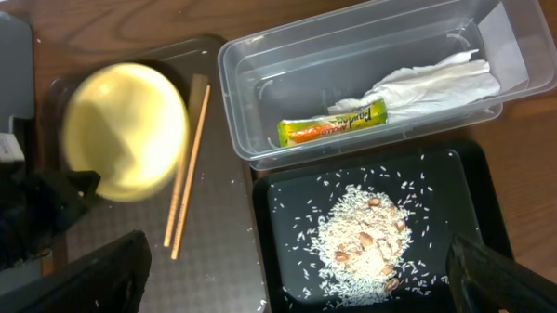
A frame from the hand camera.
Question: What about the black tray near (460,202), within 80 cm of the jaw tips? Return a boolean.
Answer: true

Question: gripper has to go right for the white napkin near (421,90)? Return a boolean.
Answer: true

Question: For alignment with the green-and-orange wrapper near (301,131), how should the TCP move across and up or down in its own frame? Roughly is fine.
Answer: 0.01 m to the right; 0.06 m down

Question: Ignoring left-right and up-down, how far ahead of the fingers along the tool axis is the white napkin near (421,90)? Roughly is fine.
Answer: roughly 0.29 m

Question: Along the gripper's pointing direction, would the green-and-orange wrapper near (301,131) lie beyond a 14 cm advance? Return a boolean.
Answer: true

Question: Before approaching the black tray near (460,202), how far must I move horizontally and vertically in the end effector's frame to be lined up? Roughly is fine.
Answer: 0.20 m to the right; 0.14 m down

